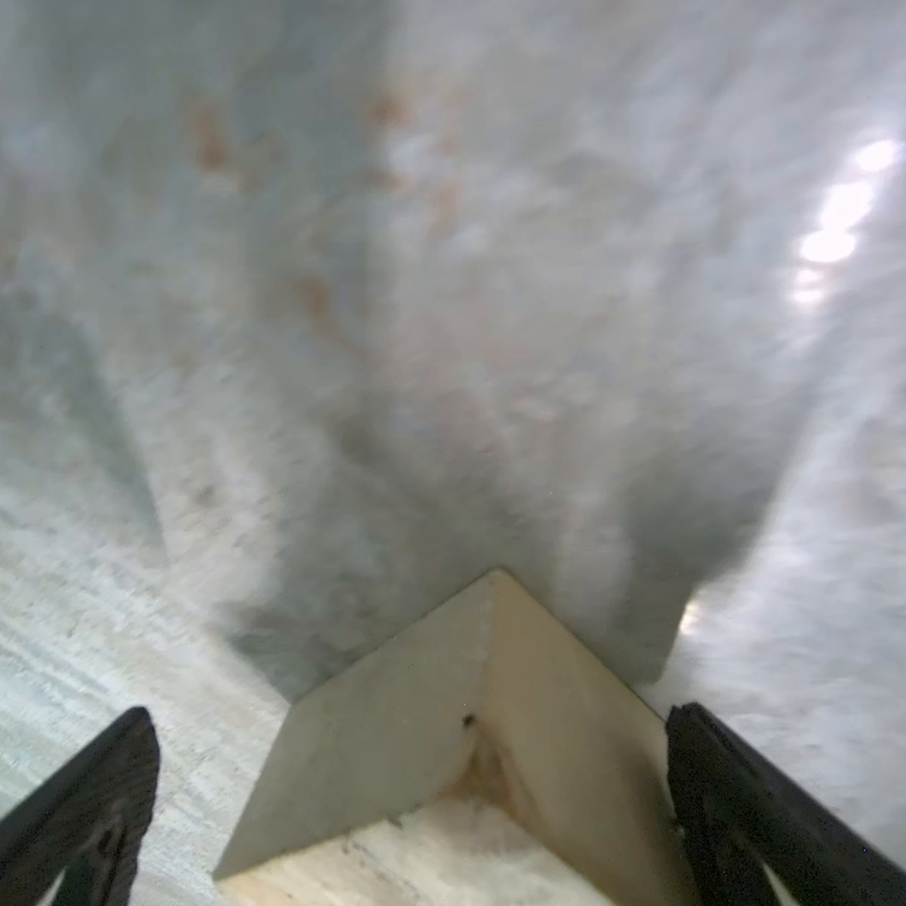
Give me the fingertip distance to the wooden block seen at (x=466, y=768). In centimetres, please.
2.8
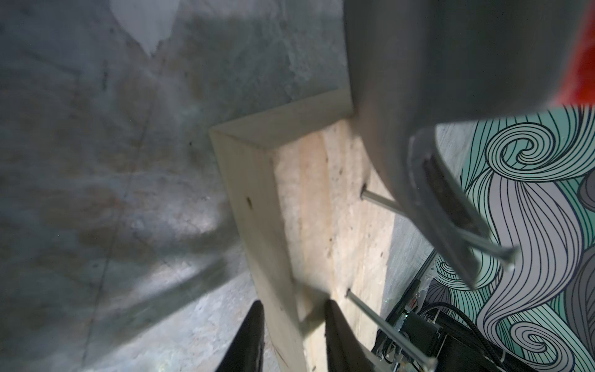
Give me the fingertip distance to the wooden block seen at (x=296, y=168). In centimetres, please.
6.8
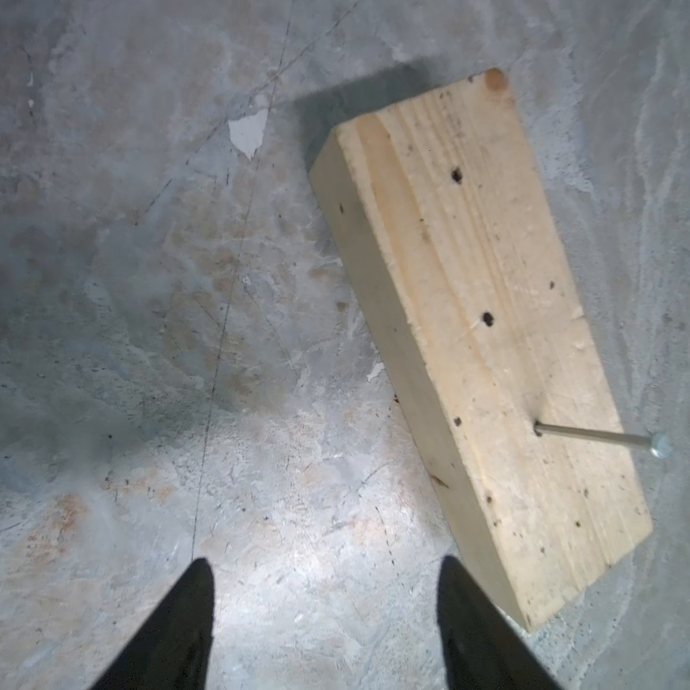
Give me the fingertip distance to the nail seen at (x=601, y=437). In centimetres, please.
10.1
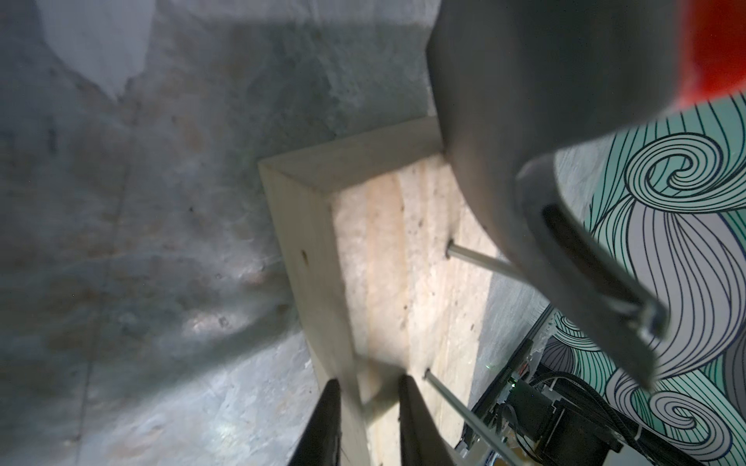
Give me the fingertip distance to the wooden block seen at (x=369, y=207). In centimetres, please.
6.9
